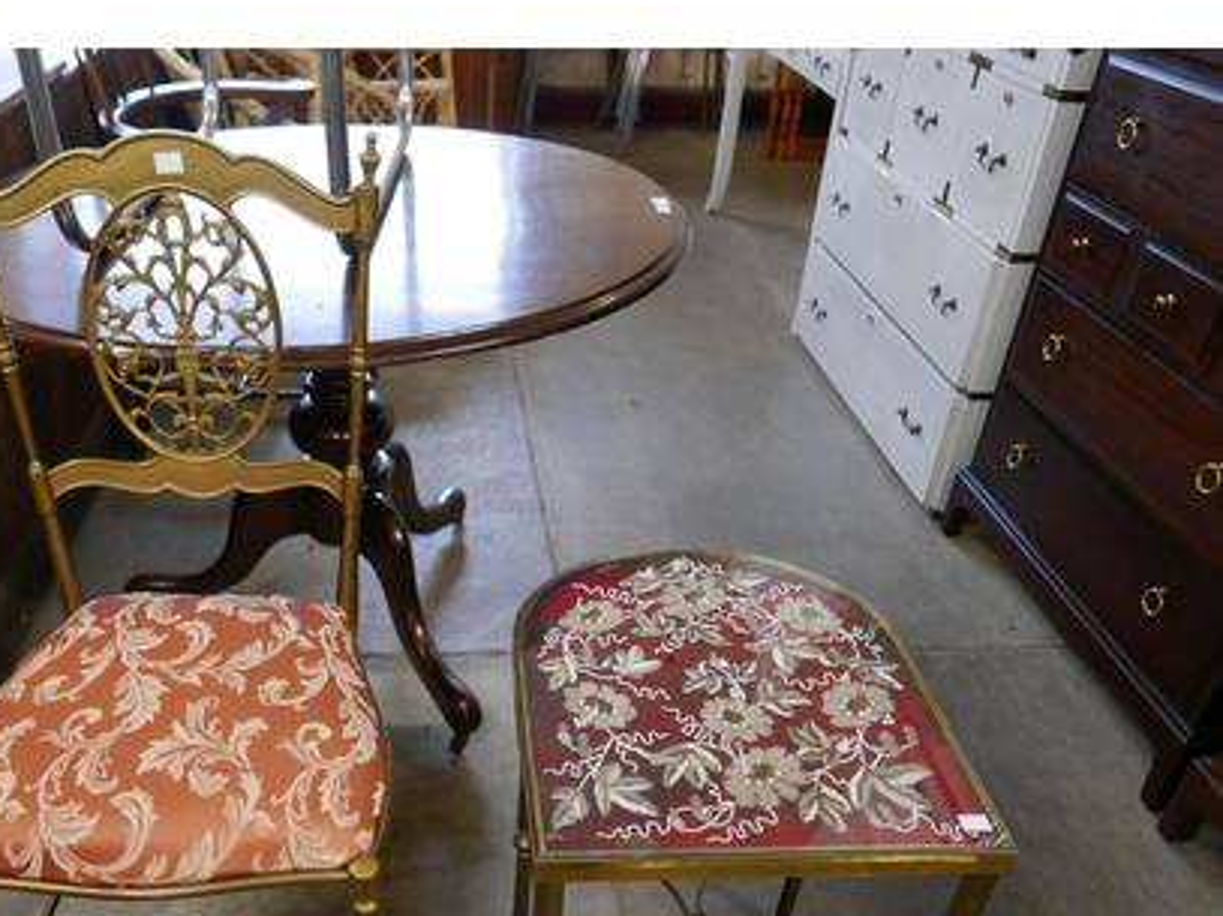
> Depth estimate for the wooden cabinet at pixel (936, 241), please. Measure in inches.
98.7 in.
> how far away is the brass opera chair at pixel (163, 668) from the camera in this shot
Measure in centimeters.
149.3 cm.
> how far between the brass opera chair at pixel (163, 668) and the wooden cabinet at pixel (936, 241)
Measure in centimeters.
165.7 cm.
